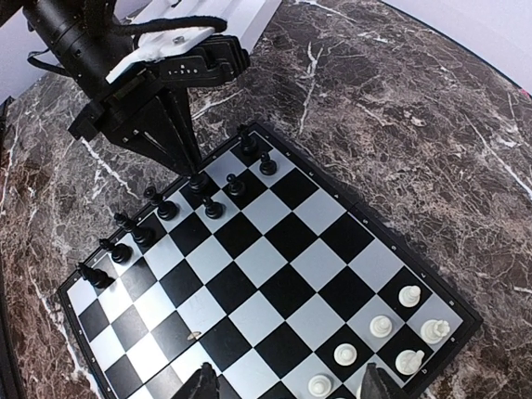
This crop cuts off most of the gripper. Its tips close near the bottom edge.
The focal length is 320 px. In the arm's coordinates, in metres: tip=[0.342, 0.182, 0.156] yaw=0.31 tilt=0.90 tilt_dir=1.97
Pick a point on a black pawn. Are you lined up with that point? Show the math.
Black pawn: pixel (121, 252)
Where the gripper would land if it went straight down: (310, 374)
Error right in the picture: about -0.169 m
Error up in the picture: about 0.096 m
Picture right, in the arm's axes = (cos(yaw), sin(yaw)) = (cos(0.31), sin(0.31)) = (0.952, 0.305)
Picture up, in the arm's axes = (-sin(yaw), cos(yaw)) = (-0.305, 0.952)
Move = error right * picture right + error up * picture up = -0.169 * (0.952, 0.305) + 0.096 * (-0.305, 0.952) = (-0.190, 0.040) m
Target = tip + move = (0.342, 0.182) + (-0.190, 0.040) = (0.152, 0.222) m
Distance to move = sqrt((-0.190)^2 + 0.040^2) = 0.194 m
Lined up (within 0.02 m)? 0.194 >= 0.02, so no
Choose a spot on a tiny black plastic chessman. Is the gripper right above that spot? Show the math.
Tiny black plastic chessman: pixel (97, 277)
Where the gripper would land if it went straight down: (310, 374)
Error right in the picture: about -0.192 m
Error up in the picture: about 0.072 m
Picture right, in the arm's axes = (cos(yaw), sin(yaw)) = (cos(0.31), sin(0.31)) = (0.952, 0.305)
Picture up, in the arm's axes = (-sin(yaw), cos(yaw)) = (-0.305, 0.952)
Move = error right * picture right + error up * picture up = -0.192 * (0.952, 0.305) + 0.072 * (-0.305, 0.952) = (-0.205, 0.010) m
Target = tip + move = (0.342, 0.182) + (-0.205, 0.010) = (0.137, 0.192) m
Distance to move = sqrt((-0.205)^2 + 0.010^2) = 0.205 m
Lined up (within 0.02 m)? 0.205 >= 0.02, so no
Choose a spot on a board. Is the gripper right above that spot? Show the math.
Board: pixel (281, 280)
Where the gripper would land if it went straight down: (310, 374)
Error right in the picture: about -0.021 m
Error up in the picture: about 0.072 m
Picture right, in the arm's axes = (cos(yaw), sin(yaw)) = (cos(0.31), sin(0.31)) = (0.952, 0.305)
Picture up, in the arm's axes = (-sin(yaw), cos(yaw)) = (-0.305, 0.952)
Move = error right * picture right + error up * picture up = -0.021 * (0.952, 0.305) + 0.072 * (-0.305, 0.952) = (-0.042, 0.062) m
Target = tip + move = (0.342, 0.182) + (-0.042, 0.062) = (0.300, 0.244) m
Distance to move = sqrt((-0.042)^2 + 0.062^2) = 0.075 m
Lined up (within 0.02 m)? 0.075 >= 0.02, so no
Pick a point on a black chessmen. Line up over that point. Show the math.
Black chessmen: pixel (168, 211)
Where the gripper would land if it went straight down: (310, 374)
Error right in the picture: about -0.126 m
Error up in the picture: about 0.136 m
Picture right, in the arm's axes = (cos(yaw), sin(yaw)) = (cos(0.31), sin(0.31)) = (0.952, 0.305)
Picture up, in the arm's axes = (-sin(yaw), cos(yaw)) = (-0.305, 0.952)
Move = error right * picture right + error up * picture up = -0.126 * (0.952, 0.305) + 0.136 * (-0.305, 0.952) = (-0.161, 0.091) m
Target = tip + move = (0.342, 0.182) + (-0.161, 0.091) = (0.181, 0.273) m
Distance to move = sqrt((-0.161)^2 + 0.091^2) = 0.185 m
Lined up to begin with (within 0.02 m)? 0.185 >= 0.02, so no
